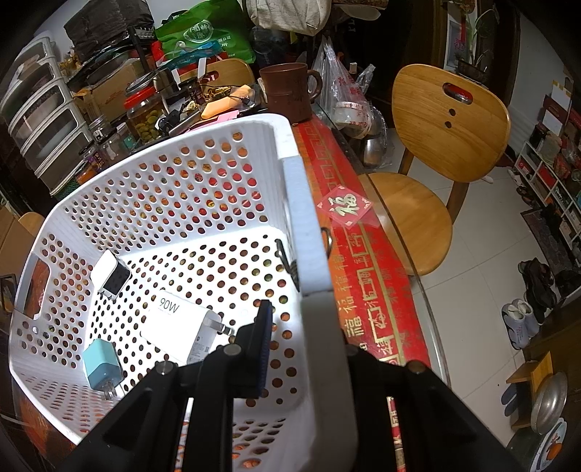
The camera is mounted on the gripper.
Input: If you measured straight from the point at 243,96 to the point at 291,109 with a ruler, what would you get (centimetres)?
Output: 15.6 cm
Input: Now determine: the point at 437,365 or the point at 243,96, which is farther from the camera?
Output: the point at 243,96
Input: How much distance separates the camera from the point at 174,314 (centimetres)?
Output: 16.2 cm
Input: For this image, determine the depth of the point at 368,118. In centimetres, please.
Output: 59.7 cm
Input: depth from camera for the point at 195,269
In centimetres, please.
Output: 21.7 cm
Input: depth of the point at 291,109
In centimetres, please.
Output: 35.9 cm
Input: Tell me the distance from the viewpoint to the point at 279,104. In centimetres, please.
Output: 35.3 cm
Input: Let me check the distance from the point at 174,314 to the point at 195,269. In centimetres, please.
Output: 6.4 cm
